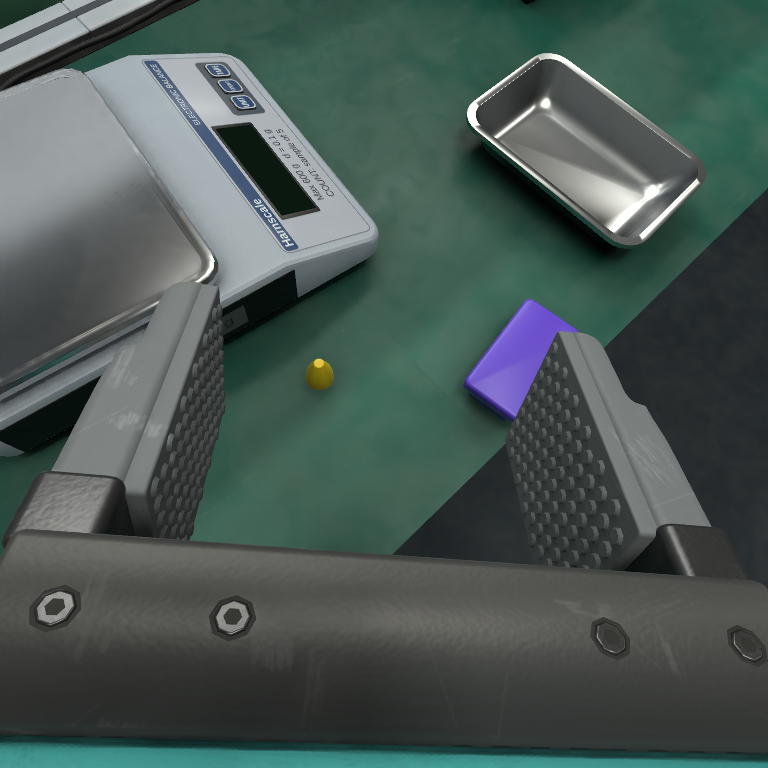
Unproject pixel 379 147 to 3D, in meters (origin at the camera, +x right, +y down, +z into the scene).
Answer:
(-0.003, -0.178, 0.416)

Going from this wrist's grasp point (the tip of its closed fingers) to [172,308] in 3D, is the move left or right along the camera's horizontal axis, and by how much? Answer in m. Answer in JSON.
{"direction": "left", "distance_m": 0.039}

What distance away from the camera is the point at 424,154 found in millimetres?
417

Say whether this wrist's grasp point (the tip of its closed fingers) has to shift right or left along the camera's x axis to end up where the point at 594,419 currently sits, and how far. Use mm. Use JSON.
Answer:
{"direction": "right", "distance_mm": 40}

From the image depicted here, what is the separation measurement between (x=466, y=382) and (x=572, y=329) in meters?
0.079

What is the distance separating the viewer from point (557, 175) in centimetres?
41.9

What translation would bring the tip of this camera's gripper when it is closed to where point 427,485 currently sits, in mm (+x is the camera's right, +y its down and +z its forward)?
(27, 63, 197)

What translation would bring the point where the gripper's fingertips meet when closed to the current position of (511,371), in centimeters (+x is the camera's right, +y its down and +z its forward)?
(7.8, -0.5, 20.3)

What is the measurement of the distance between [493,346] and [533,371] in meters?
0.028

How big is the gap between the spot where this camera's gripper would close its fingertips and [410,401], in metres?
0.216

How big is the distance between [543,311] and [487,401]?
0.072 meters

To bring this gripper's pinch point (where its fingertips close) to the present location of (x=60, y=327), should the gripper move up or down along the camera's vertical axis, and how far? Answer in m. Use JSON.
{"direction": "up", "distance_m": 0.025}

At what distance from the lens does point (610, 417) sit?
0.104 m

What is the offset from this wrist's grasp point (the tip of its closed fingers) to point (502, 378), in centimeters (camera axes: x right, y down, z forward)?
(7.2, 0.0, 20.1)

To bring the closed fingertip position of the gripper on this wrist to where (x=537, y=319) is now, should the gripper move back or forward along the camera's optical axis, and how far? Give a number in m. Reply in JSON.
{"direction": "forward", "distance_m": 0.217}

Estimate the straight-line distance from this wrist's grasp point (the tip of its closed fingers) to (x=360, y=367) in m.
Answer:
0.221

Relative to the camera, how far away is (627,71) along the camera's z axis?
46.8cm

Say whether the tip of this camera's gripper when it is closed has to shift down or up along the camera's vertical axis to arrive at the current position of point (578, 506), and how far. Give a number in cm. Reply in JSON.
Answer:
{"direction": "down", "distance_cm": 2.6}

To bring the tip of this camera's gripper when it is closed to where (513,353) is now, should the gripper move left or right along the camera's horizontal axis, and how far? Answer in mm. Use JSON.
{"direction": "right", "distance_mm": 80}

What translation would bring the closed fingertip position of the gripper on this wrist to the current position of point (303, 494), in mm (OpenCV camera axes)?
(-46, 67, 189)
